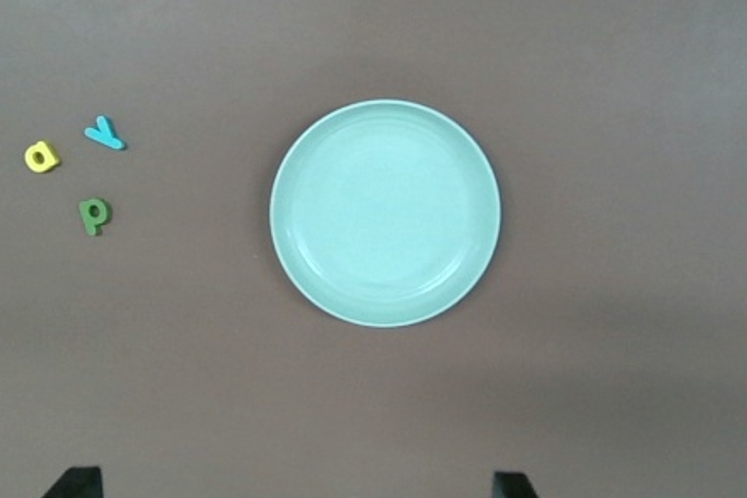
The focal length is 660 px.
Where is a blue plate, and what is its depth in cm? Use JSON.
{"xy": [386, 210], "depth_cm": 58.8}
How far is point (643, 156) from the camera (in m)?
0.573
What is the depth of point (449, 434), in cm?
63.0
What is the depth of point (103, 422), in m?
0.647
